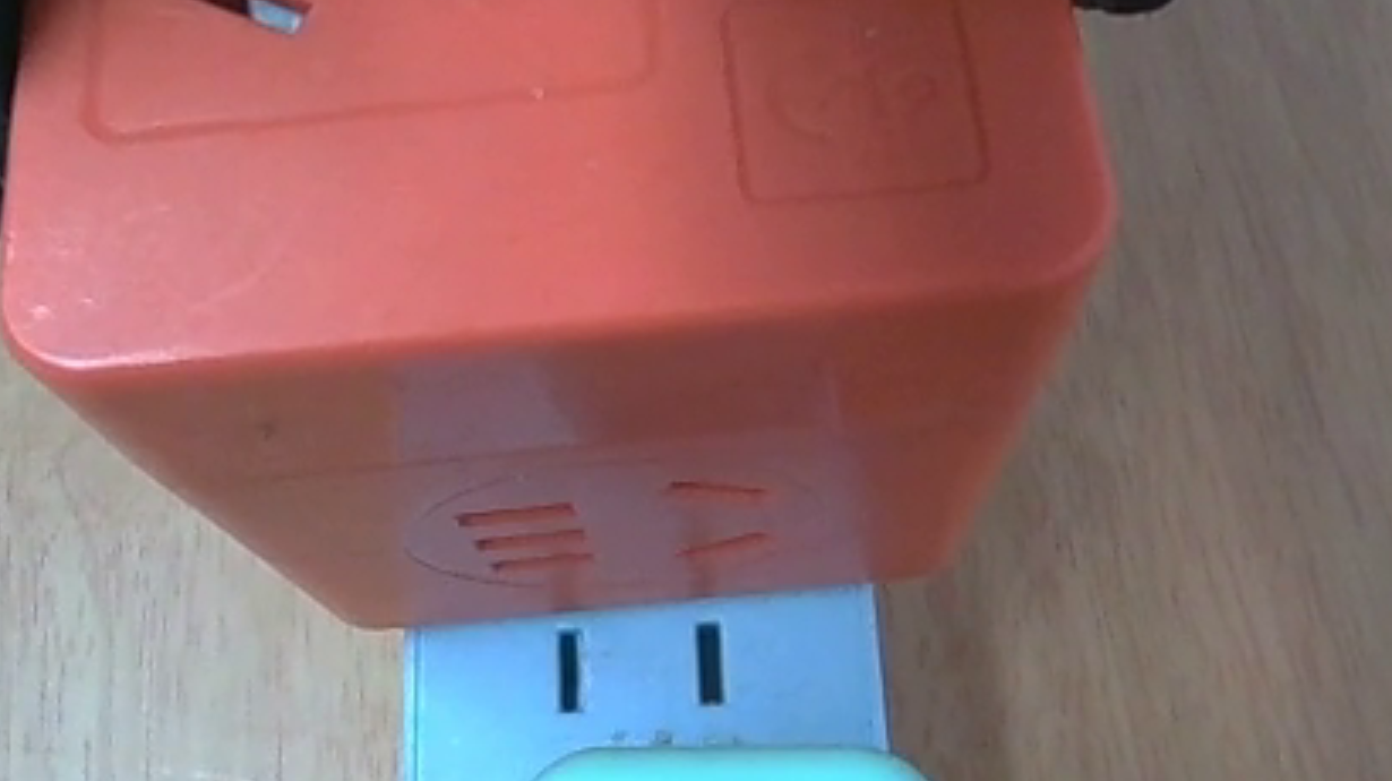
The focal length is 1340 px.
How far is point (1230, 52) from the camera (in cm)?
19.0
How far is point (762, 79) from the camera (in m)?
0.071
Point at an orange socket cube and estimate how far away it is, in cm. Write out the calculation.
Location: (561, 195)
Edge pixels: (11, 142), (1098, 142)
Size in the image = 1098 − 11 = 1087 px
Physical size ≈ 5.8 cm
Distance from the camera = focal length × physical size / size in the image = 1340 × 5.8 / 1087 = 7.1 cm
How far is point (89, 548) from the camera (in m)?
0.162
